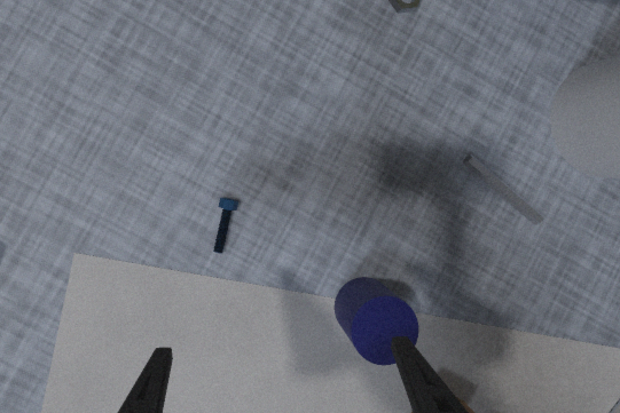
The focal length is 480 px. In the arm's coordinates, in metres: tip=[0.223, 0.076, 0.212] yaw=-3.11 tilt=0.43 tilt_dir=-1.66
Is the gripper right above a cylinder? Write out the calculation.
Cylinder: at (374, 318)
Spot straight below the gripper: (258, 259)
Gap right in the picture ≈ 0.055 m
Gap up in the picture ≈ -0.025 m
Picture right, in the arm's axes = (cos(yaw), sin(yaw)) = (cos(-3.11), sin(-3.11)) = (-1.000, -0.032)
Picture up, in the arm's axes = (-sin(yaw), cos(yaw)) = (0.032, -1.000)
Move = gap right × picture right + gap up × picture up = 0.055 × (-1.000, -0.032) + (-0.025) × (0.032, -1.000) = (-0.056, 0.023) m
New position = tip + move = (0.223, 0.076) + (-0.056, 0.023) = (0.167, 0.099) m
Length of the move = √((-0.056)² + 0.023²) = 0.061 m
Lined up (within 0.02 m)? 0.061 ≥ 0.02, so no
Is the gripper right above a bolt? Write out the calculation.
Bolt: at (225, 221)
Spot straight below the gripper: (258, 259)
Gap right in the picture ≈ -0.018 m
Gap up in the picture ≈ 0.024 m
Picture right, in the arm's axes = (cos(yaw), sin(yaw)) = (cos(-3.11), sin(-3.11)) = (-1.000, -0.032)
Picture up, in the arm's axes = (-sin(yaw), cos(yaw)) = (0.032, -1.000)
Move = gap right × picture right + gap up × picture up = -0.018 × (-1.000, -0.032) + 0.024 × (0.032, -1.000) = (0.019, -0.023) m
New position = tip + move = (0.223, 0.076) + (0.019, -0.023) = (0.242, 0.053) m
Length of the move = √(0.019² + (-0.023)²) = 0.030 m
Lined up (within 0.02 m)? 0.030 ≥ 0.02, so no
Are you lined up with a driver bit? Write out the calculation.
Driver bit: at (503, 190)
Spot straight below the gripper: (258, 259)
Gap right in the picture ≈ 0.147 m
Gap up in the picture ≈ 0.034 m
Picture right, in the arm's axes = (cos(yaw), sin(yaw)) = (cos(-3.11), sin(-3.11)) = (-1.000, -0.032)
Picture up, in the arm's axes = (-sin(yaw), cos(yaw)) = (0.032, -1.000)
Move = gap right × picture right + gap up × picture up = 0.147 × (-1.000, -0.032) + 0.034 × (0.032, -1.000) = (-0.146, -0.039) m
New position = tip + move = (0.223, 0.076) + (-0.146, -0.039) = (0.077, 0.037) m
Length of the move = √((-0.146)² + (-0.039)²) = 0.151 m
Lined up (within 0.02 m)? 0.151 ≥ 0.02, so no
